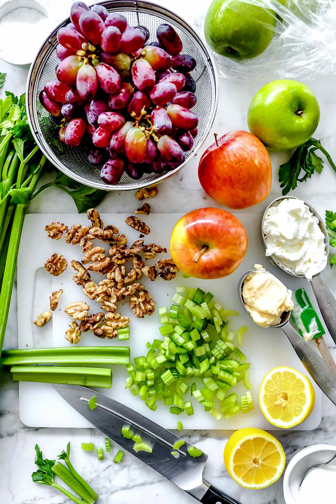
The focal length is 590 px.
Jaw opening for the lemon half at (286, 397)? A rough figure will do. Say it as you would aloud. Fifty-nine millimetres
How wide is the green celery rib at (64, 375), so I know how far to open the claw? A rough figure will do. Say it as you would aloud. Eighteen millimetres
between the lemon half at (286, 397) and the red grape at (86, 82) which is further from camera The lemon half
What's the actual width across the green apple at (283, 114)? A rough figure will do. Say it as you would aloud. Seventy-four millimetres
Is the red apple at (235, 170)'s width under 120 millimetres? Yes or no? Yes
